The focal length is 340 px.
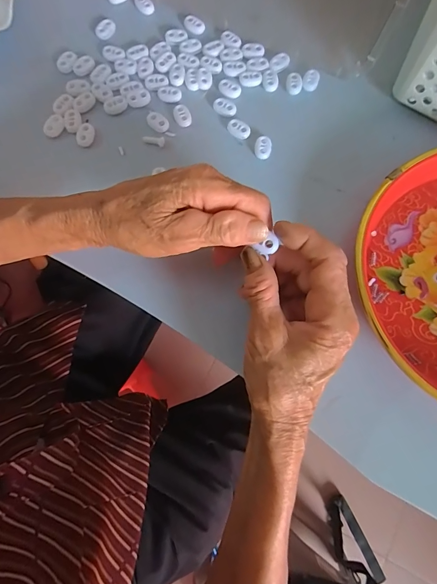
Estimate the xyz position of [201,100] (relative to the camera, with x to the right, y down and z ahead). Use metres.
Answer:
(-0.016, -0.183, 0.327)

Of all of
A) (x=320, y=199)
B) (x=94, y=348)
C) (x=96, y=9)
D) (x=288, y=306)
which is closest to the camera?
(x=288, y=306)

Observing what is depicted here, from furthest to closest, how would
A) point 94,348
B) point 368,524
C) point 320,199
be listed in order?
point 368,524 → point 94,348 → point 320,199

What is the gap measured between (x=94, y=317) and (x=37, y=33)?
0.323 m

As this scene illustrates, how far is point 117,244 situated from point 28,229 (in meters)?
0.065

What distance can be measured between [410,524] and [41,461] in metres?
1.122

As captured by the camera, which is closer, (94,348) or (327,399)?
(327,399)

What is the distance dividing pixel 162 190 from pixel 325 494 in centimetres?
97.3

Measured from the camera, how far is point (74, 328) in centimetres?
45.4

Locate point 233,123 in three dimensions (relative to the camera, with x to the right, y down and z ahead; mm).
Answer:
(14, -156, 317)

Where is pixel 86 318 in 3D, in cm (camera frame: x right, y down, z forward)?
(-17.9, 3.6, 46.8)

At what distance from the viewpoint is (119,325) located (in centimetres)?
51.8

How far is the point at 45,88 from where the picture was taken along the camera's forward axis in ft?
1.084

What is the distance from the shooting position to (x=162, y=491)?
40.2 cm

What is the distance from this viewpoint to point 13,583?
0.704 feet

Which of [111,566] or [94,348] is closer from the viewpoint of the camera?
[111,566]

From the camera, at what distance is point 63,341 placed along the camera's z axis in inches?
17.42

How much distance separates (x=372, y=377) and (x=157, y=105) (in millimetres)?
306

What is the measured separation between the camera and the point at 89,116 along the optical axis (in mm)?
322

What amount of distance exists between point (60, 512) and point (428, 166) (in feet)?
1.371

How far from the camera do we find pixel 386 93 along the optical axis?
326 mm

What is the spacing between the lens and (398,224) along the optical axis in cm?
29.4

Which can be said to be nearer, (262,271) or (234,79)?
(262,271)
